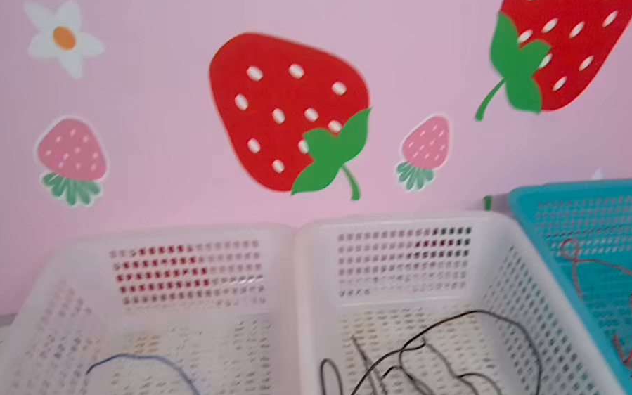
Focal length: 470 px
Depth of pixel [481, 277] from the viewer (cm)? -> 57.0 cm
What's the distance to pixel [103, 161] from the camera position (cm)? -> 57.1 cm
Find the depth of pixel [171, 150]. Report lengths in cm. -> 57.6 cm
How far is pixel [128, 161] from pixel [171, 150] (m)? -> 0.048 m
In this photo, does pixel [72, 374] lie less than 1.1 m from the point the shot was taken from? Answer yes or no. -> yes
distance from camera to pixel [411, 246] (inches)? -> 22.2 in
